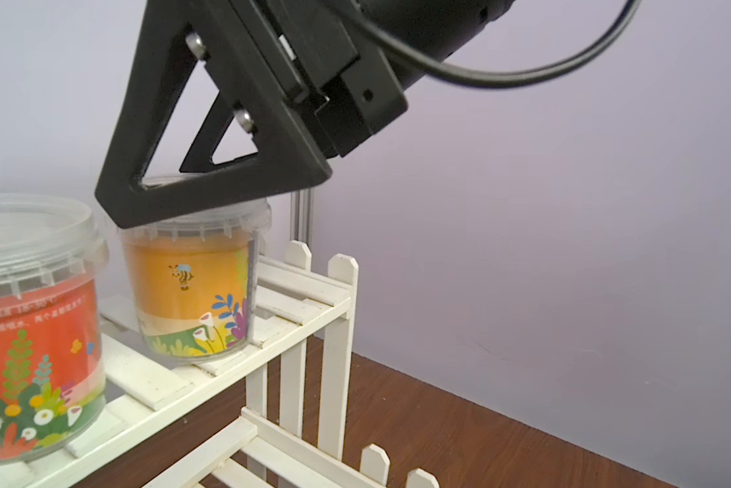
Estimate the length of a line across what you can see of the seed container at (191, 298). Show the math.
Actual size ≈ 5.1 cm
Edges: (133, 300), (253, 274)
Size in the image = √((253 − 133)² + (300 − 274)²) = 123 px
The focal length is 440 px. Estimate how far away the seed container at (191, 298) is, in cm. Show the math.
Distance from the camera = focal length × actual size ÷ size in the image = 440 × 5.1 ÷ 123 = 18.2 cm
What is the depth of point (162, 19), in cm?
12.3
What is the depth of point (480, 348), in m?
0.680
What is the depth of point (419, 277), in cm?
70.5
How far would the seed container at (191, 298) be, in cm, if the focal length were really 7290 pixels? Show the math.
Distance from the camera = focal length × actual size ÷ size in the image = 7290 × 5.1 ÷ 123 = 302.3 cm
